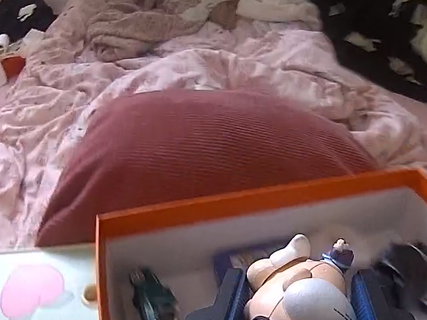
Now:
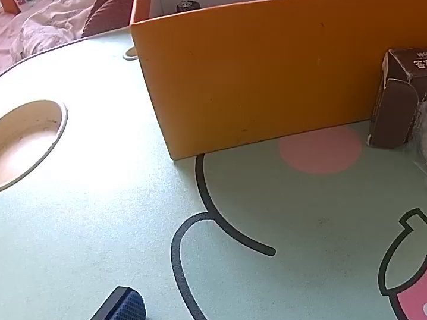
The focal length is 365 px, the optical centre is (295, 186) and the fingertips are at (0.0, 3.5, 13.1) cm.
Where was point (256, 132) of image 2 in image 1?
out of view
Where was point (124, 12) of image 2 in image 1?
[78, 228]
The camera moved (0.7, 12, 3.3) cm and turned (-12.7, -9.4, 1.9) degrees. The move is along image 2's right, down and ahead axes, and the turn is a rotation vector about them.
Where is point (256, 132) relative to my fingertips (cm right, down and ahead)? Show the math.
Same point in image 1: out of view, so can't triangulate
Estimated depth ≈ 15.5 cm
Right of the camera = (x - centre x) * depth / focal length = (256 - 295) * 15.5 / 365 = -1.7 cm
Down from the camera = (y - centre y) * depth / focal length = (132 - 186) * 15.5 / 365 = -2.3 cm
From the fingertips = (right, down, depth) - fingertips = (-1.7, -2.3, 15.5) - (0.0, 3.5, 13.1) = (-1.7, -5.8, 2.4) cm
Between the fingers? no
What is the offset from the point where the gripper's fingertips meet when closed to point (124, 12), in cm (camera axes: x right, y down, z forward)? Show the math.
Same point in image 1: (78, 228)
Lens distortion: too large to triangulate
Estimated depth ≈ 24.5 cm
Right of the camera ≈ -13.7 cm
Down from the camera ≈ -13.9 cm
From the fingertips = (right, down, depth) - fingertips = (-13.7, -13.9, 24.5) - (0.0, 3.5, 13.1) = (-13.7, -17.4, 11.4) cm
Between the fingers? no
